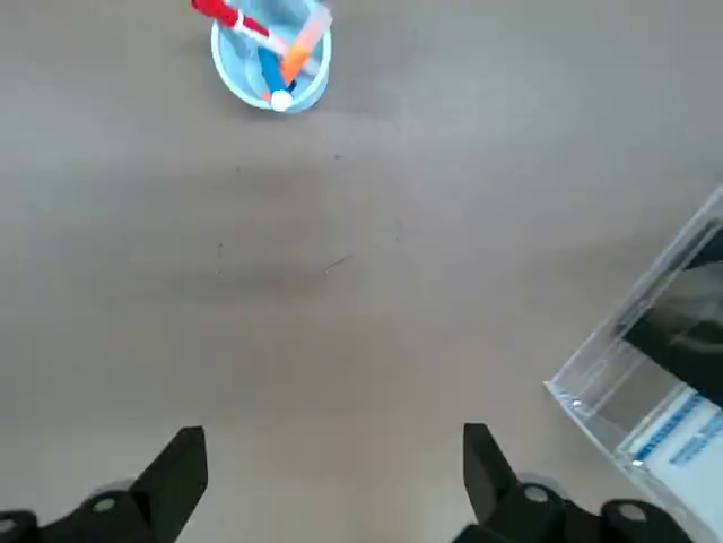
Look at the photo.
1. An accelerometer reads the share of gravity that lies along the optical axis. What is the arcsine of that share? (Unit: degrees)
74
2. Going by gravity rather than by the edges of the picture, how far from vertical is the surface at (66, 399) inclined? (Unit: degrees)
90
